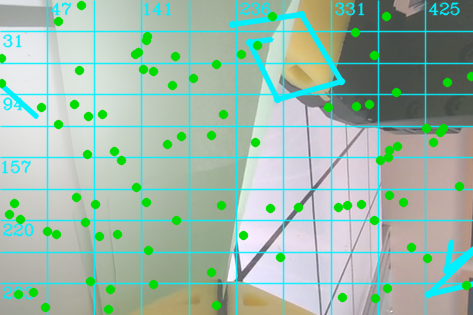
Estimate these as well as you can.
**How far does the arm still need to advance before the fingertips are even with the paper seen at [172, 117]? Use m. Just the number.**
0.005

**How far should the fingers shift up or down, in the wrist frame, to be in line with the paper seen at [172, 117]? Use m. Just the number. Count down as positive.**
-0.047

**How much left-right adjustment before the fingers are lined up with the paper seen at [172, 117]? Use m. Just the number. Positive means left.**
+0.011

